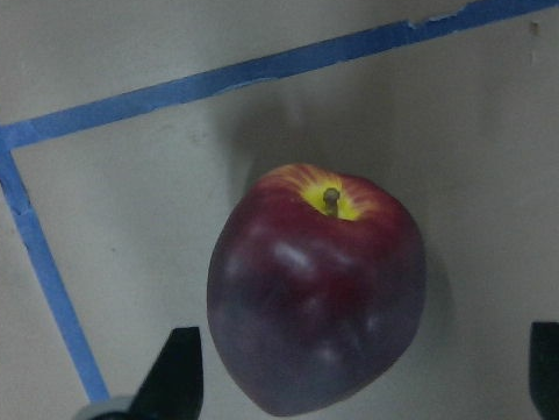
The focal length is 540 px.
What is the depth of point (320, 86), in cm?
21.8
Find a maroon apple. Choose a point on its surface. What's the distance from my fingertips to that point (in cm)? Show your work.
Where the fingertips would meet: pixel (362, 336), depth ~ 16.0 cm
Maroon apple: pixel (315, 291), depth ~ 16.6 cm
Forward = object depth - fingertip depth = 16.6 - 16.0 = 0.6 cm
Right of the fingertips ~ -1.4 cm
Down from the fingertips ~ -1.2 cm
Distance = sqrt(forward**2 + right**2 + down**2) = sqrt(0.6**2 + (-1.4)**2 + (-1.2)**2) = 1.9 cm
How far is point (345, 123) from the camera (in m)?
0.222
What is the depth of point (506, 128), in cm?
22.4
